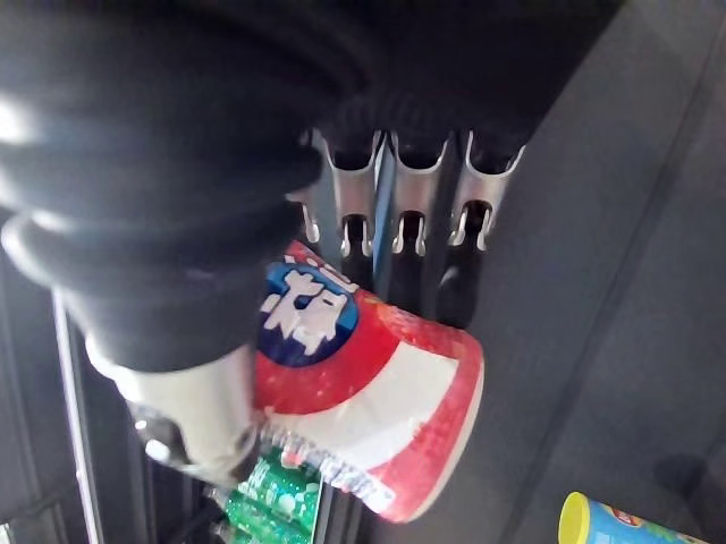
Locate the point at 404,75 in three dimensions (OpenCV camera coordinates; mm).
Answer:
(9, -39, 64)

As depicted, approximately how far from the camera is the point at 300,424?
0.265ft

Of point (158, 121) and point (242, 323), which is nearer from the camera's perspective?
point (158, 121)

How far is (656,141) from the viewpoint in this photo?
430mm

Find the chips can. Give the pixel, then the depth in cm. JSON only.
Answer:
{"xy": [374, 397], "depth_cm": 8.2}

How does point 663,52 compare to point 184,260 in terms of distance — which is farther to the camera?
point 663,52

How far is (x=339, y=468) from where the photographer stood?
81 millimetres

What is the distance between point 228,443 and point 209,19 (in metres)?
0.073

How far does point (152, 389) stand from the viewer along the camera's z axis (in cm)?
6.1

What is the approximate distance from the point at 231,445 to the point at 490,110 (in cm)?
9.2

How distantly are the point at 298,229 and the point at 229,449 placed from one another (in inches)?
1.94

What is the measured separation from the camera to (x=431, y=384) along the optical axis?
83 millimetres

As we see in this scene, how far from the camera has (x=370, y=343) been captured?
0.088 m

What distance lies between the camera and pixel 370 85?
6.2 cm

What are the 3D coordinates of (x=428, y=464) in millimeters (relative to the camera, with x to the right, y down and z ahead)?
(17, 41, 78)

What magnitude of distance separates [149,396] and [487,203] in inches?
4.52

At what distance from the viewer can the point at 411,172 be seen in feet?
0.411
